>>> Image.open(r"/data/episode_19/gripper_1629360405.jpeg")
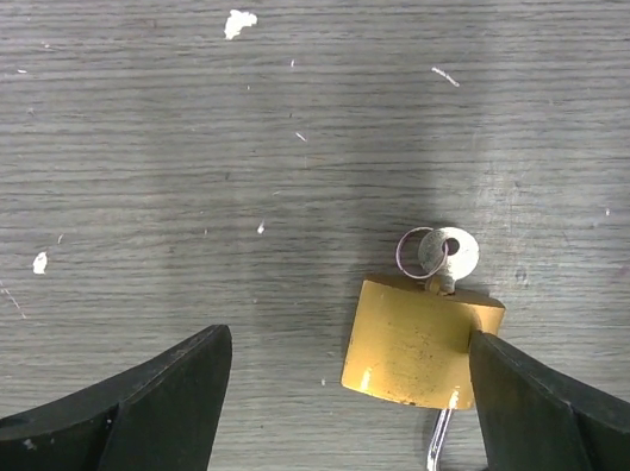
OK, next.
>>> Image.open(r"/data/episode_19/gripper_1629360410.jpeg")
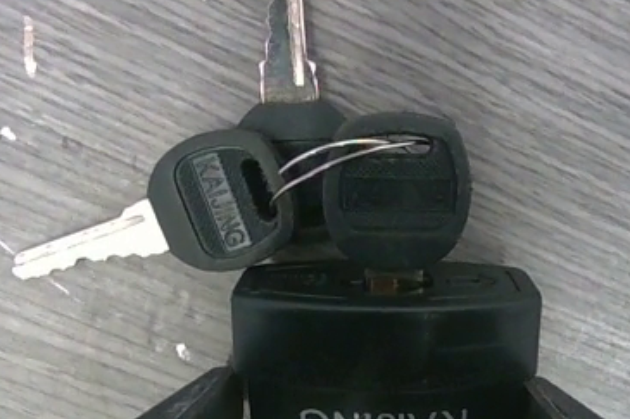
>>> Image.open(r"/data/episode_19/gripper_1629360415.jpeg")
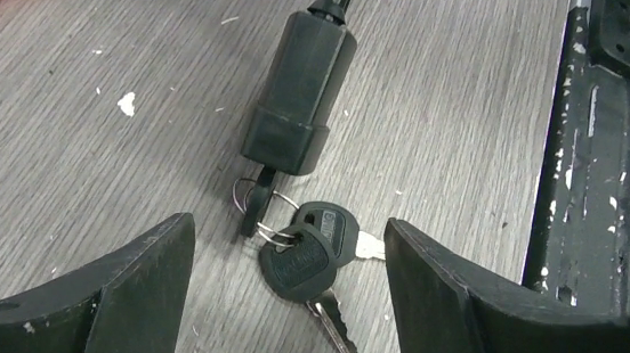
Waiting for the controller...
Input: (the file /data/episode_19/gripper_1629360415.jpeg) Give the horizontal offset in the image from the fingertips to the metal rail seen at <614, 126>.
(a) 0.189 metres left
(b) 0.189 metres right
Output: b
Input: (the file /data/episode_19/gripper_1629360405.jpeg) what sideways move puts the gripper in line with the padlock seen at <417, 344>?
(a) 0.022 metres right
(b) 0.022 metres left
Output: a
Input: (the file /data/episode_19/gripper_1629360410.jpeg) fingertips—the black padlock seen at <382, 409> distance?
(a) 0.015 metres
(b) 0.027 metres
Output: b
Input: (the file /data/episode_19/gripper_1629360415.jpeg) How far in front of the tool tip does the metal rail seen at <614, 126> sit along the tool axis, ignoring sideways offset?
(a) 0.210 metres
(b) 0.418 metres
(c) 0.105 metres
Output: c
